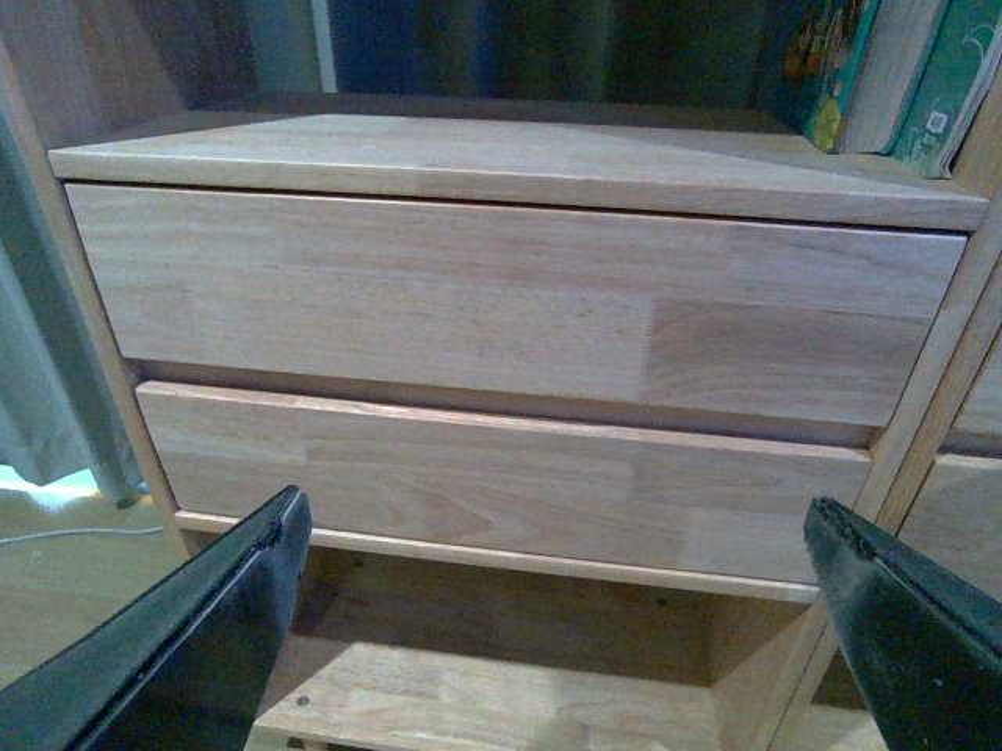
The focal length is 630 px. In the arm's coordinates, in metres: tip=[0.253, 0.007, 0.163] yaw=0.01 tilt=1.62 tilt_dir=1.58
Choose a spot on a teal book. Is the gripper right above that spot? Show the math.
Teal book: at (965, 55)
Spot straight below the gripper: (546, 612)
Error right in the picture ≈ 0.249 m
Error up in the picture ≈ 0.313 m
Picture right, in the arm's axes = (cos(yaw), sin(yaw)) = (cos(0.01), sin(0.01)) = (1.000, 0.010)
Picture up, in the arm's axes = (-sin(yaw), cos(yaw)) = (-0.010, 1.000)
Move = error right · picture right + error up · picture up = 0.249 · (1.000, 0.010) + 0.313 · (-0.010, 1.000) = (0.246, 0.315) m
Goal = tip + move = (0.253, 0.007) + (0.246, 0.315) = (0.499, 0.322) m
Length of the move = √(0.246² + 0.315²) = 0.400 m
Lined up (within 0.02 m)? 0.400 ≥ 0.02, so no
